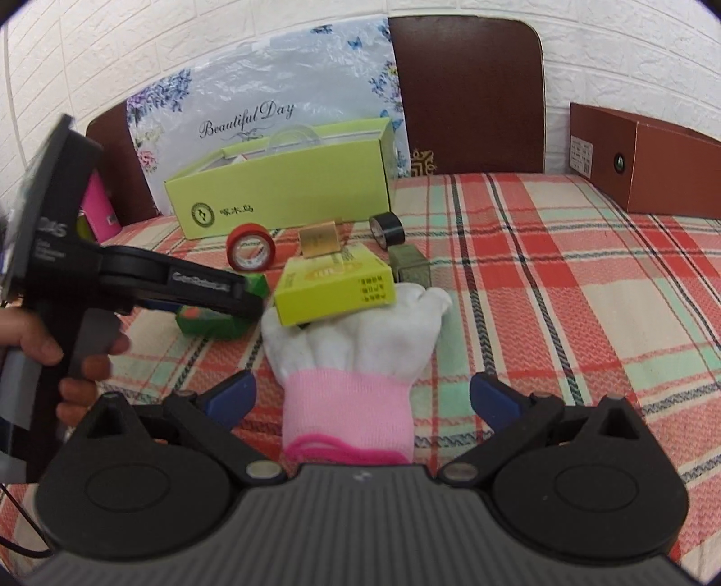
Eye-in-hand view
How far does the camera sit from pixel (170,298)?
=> 15.4 cm
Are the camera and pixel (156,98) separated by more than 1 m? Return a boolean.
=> False
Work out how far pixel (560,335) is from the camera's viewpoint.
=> 19.5 cm
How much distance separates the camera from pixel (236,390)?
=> 10.9 cm
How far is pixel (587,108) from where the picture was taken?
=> 32.7 cm
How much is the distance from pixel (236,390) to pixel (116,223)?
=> 68.8 cm
